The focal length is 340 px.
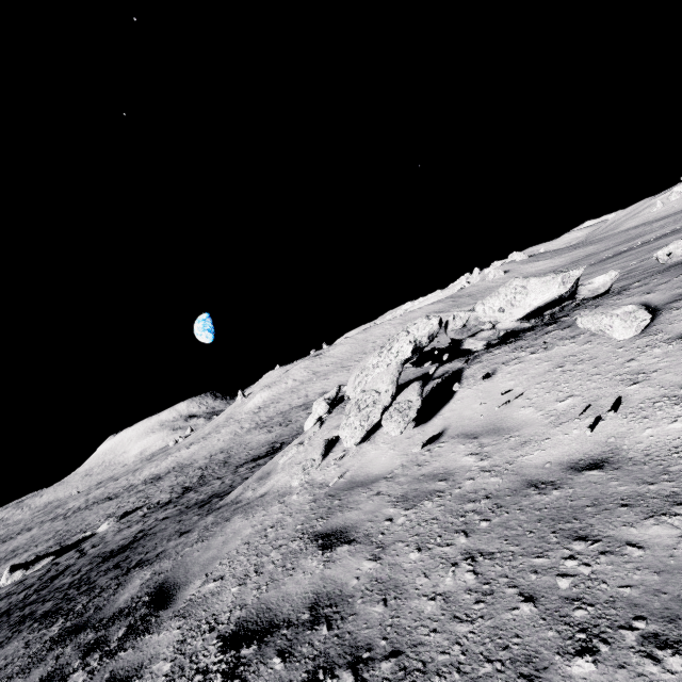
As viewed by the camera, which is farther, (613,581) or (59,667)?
(59,667)

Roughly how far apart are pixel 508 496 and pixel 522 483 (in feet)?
0.61

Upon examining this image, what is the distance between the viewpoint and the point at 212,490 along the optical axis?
61.0ft

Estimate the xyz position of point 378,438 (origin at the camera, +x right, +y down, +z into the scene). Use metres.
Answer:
(0.61, 1.58, 5.51)

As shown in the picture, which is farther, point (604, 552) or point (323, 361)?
point (323, 361)

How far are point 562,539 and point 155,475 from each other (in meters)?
69.0

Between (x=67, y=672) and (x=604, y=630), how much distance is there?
4.76 m

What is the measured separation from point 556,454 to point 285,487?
15.3 feet

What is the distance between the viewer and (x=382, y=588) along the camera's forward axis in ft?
7.38

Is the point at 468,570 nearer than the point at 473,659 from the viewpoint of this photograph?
No

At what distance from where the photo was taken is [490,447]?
138 inches

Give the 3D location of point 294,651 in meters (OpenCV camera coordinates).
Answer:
(-0.28, 1.87, 2.05)

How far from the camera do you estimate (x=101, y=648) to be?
3.51 metres

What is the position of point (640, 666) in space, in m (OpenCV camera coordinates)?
(1.08, 1.17, 1.23)

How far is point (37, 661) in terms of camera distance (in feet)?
13.4

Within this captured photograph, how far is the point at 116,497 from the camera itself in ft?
178

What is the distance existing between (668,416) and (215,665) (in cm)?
366

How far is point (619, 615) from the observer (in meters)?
1.43

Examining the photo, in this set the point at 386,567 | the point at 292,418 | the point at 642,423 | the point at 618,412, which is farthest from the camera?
the point at 292,418

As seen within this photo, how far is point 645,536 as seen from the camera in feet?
5.71

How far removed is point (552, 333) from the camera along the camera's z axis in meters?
5.41

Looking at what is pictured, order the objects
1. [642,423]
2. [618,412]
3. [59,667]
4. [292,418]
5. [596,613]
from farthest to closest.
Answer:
[292,418] → [59,667] → [618,412] → [642,423] → [596,613]

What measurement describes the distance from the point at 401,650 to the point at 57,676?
4.02 metres
